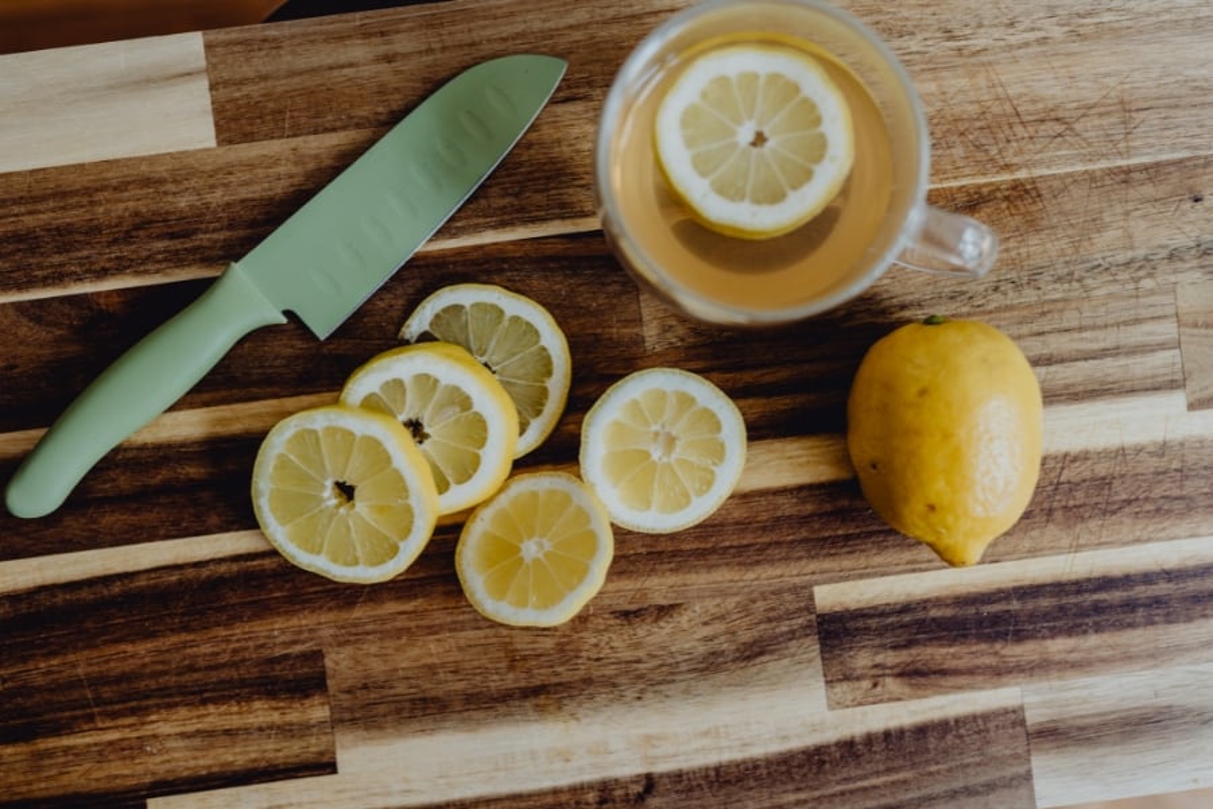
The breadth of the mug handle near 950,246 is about 1.9 centimetres.
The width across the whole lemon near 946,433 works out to 6.2 centimetres.
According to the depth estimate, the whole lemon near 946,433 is 51.1 centimetres from the camera.
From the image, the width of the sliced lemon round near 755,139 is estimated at 6.1 centimetres.
